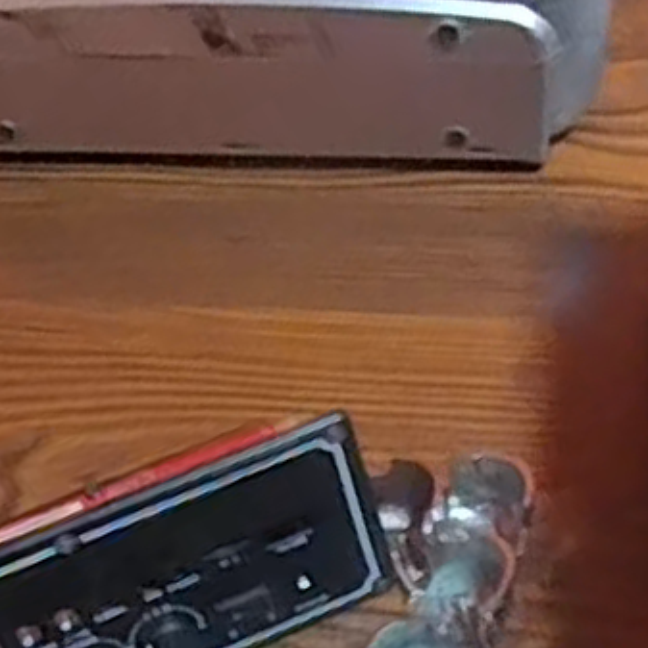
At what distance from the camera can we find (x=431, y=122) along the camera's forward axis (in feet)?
1.480

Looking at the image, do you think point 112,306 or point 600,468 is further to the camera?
point 112,306

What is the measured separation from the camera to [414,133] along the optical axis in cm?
45.8

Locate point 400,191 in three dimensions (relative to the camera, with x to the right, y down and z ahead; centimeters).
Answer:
(3.0, -5.1, 46.5)

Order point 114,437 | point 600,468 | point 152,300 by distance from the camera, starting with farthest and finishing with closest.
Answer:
point 152,300
point 114,437
point 600,468

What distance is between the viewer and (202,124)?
1.555 feet

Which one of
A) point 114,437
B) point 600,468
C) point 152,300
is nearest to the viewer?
point 600,468

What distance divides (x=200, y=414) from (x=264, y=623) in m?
0.095

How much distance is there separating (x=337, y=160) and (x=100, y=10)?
102 mm

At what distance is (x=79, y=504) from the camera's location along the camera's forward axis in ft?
1.121

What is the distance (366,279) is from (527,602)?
146 mm

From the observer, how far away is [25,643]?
12.32 inches

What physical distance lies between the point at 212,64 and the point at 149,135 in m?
0.050

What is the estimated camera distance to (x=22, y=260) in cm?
47.3

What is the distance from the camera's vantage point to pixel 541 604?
0.337 meters

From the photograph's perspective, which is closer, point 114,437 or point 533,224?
point 114,437

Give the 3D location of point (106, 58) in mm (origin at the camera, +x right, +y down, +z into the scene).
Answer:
(-78, -96, 456)

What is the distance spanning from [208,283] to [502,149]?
4.71 inches

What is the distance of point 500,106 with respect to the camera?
438mm

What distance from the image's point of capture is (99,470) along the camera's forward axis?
0.395m

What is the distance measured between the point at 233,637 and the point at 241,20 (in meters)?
0.217

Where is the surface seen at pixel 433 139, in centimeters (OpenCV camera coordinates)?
(4.1, -6.9, 45.6)
